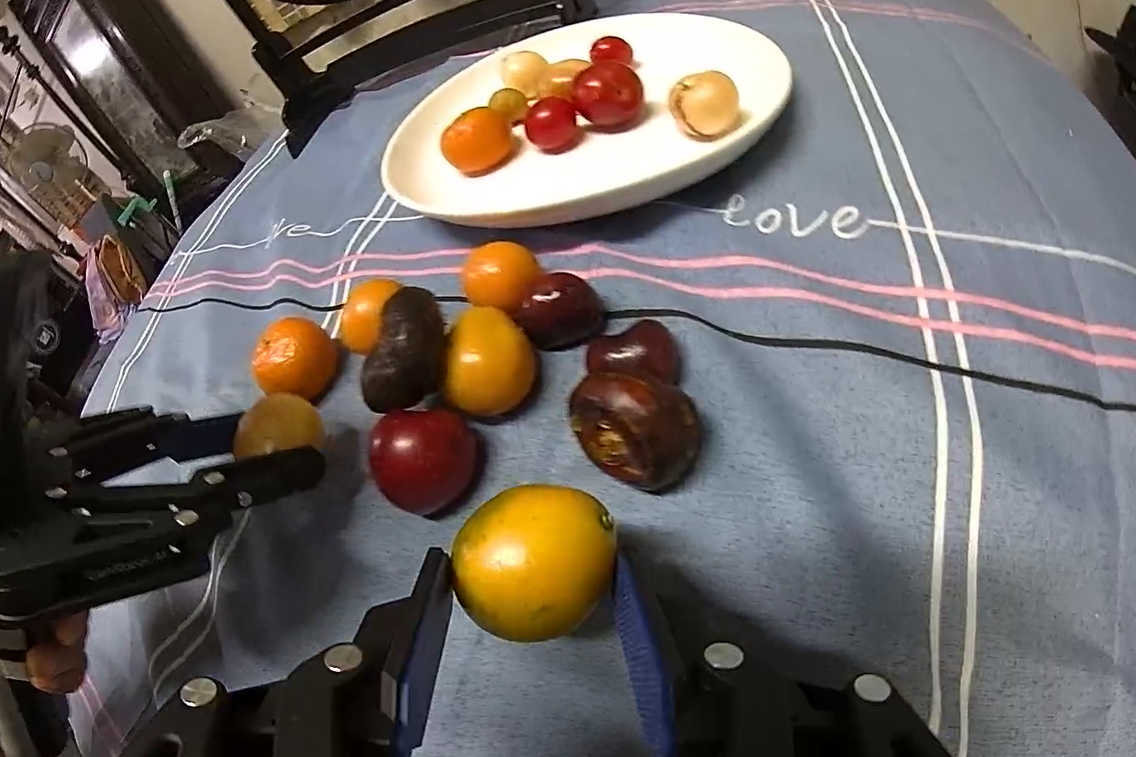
- Need depth of the small red tomato at (608,92) from the camera. In centimeters, please. Round it. Use a full sentence.
- The small red tomato at (608,92) has a depth from the camera of 23 cm.
- the yellow fruit at (535,554), width
In centimeters, please. Round it. Use a full sentence.
- The yellow fruit at (535,554) is approximately 4 cm in width.
- how far away is the yellow fruit at (535,554) from the camera in this shot
In centimeters, please. Round it. Use a full sentence.
- The range from the camera to the yellow fruit at (535,554) is 11 cm.
- Work out how far the yellow fruit at (535,554) is from the small red tomato at (608,92). In centimeters, please. Round it. Use a full sentence.
- Between the yellow fruit at (535,554) and the small red tomato at (608,92), the distance is 25 cm.
